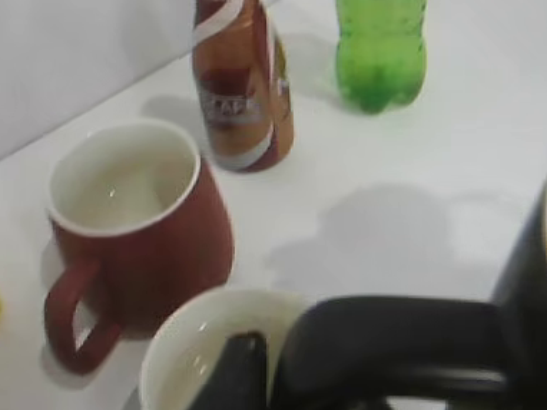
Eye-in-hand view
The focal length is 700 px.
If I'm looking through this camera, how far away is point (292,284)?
That's 38.9 cm.
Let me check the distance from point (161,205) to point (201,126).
11.8 cm
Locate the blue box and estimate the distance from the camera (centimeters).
No blue box in view, so I can't say.
